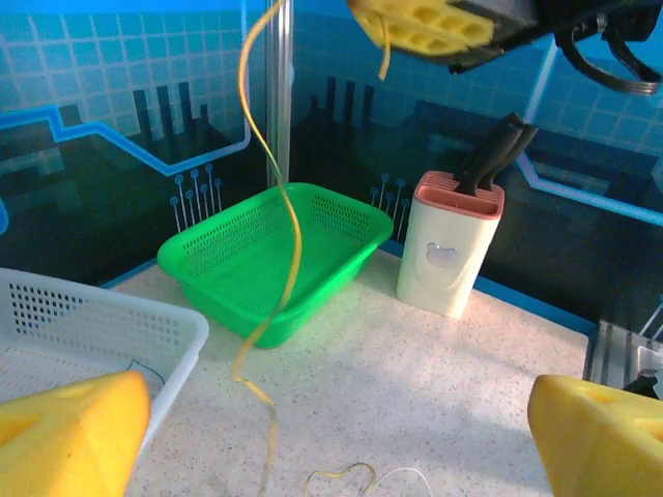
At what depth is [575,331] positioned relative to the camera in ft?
2.233

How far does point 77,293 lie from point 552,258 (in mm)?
746

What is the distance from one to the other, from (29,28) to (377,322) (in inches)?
24.29

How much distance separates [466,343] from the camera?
639 mm

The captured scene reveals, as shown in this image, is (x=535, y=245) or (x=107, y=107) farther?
(x=535, y=245)

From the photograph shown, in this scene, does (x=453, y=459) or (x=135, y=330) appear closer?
(x=453, y=459)

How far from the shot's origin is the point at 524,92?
62.5 cm

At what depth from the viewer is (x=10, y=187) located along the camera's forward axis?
0.533 meters

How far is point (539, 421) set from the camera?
8.9 cm

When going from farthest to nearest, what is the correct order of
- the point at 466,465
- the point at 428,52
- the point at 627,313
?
the point at 627,313 → the point at 466,465 → the point at 428,52

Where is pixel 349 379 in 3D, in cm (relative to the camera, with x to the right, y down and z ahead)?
(2.5, 18.4, 56.3)

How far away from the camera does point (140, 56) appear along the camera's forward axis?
61.2 cm

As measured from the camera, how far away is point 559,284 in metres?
0.721

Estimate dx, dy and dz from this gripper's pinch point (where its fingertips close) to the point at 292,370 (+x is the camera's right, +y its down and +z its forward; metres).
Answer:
(-0.056, 0.138, 0.476)

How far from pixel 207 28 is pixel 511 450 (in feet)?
2.587

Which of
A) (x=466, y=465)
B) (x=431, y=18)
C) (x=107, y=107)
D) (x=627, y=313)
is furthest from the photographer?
(x=627, y=313)

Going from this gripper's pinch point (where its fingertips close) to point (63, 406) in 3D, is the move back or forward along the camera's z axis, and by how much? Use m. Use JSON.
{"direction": "back", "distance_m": 0.020}

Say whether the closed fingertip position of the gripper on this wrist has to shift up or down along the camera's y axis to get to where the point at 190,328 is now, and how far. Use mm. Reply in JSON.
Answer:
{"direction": "down", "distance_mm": 65}

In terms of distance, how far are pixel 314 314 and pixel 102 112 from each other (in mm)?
447

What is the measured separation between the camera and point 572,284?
27.89 inches

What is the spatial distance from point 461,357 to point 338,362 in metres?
0.190

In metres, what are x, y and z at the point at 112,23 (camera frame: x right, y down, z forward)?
(-0.309, -0.317, 0.562)

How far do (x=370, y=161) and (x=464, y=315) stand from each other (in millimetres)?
361

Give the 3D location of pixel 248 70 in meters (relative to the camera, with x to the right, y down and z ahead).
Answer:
(-0.166, -0.353, 0.800)

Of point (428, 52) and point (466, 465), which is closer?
point (428, 52)

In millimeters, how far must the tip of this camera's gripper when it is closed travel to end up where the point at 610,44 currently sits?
268

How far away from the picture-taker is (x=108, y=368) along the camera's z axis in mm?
535
